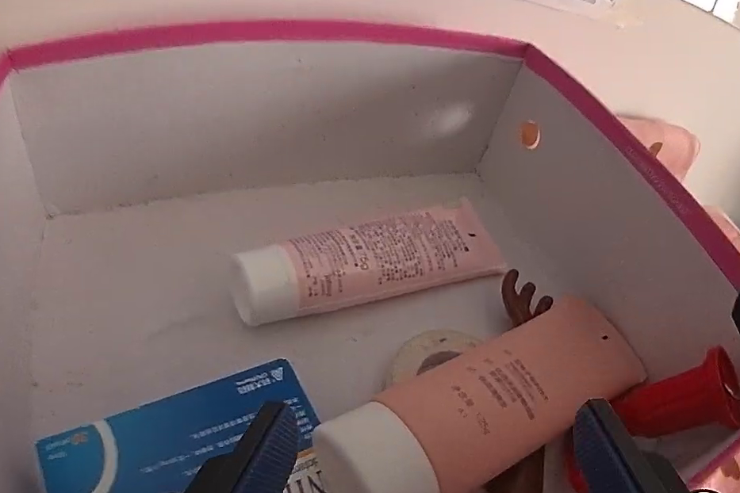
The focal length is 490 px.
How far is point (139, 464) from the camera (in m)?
0.133
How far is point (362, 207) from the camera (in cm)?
28.6
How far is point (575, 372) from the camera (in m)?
0.202
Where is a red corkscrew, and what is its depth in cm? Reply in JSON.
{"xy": [683, 396], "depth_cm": 17.9}
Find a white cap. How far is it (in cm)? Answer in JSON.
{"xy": [373, 471], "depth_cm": 13.7}
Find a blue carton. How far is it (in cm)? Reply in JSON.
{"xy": [157, 450], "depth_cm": 13.9}
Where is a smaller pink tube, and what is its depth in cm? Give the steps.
Pixel: (362, 263)
Edges: (356, 224), (374, 302)
Apparent size = √((374 − 356)² + (302 − 224)²) = 80 px
Actual size ≈ 3.8 cm
Depth = focal length × actual size ÷ apparent size = 490 × 3.8 ÷ 80 = 23.3 cm
